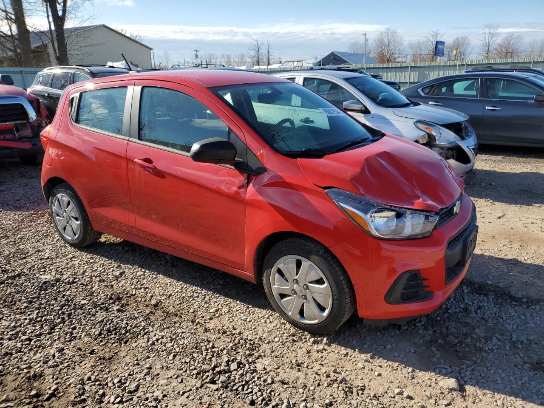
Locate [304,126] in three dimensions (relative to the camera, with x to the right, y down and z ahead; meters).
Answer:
(0.26, -0.62, 3.42)

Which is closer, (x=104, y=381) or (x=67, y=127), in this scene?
(x=104, y=381)

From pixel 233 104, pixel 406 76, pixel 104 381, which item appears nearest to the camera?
pixel 104 381

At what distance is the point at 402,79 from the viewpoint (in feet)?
79.7

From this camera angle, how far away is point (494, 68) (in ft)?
42.5

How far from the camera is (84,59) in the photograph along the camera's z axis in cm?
3641

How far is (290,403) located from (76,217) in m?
3.03

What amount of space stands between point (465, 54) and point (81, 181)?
57839 millimetres

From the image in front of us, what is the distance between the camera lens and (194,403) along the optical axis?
244 centimetres

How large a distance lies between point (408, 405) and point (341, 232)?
1056mm

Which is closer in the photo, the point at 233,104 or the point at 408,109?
the point at 233,104

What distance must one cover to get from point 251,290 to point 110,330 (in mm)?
1163

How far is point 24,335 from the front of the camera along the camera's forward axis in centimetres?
309

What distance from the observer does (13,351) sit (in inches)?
115

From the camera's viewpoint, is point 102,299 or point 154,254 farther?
point 154,254

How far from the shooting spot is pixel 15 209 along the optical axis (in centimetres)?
599

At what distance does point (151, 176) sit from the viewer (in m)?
3.49

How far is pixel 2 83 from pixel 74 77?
1490mm

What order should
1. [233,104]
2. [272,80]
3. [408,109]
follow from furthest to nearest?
[408,109]
[272,80]
[233,104]

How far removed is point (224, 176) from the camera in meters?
3.10

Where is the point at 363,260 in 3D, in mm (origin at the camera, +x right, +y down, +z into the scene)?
(569, 350, 2629)

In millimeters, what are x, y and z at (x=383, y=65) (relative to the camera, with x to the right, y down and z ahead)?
(6610, -8197, 25094)

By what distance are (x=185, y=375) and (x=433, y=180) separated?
7.09ft
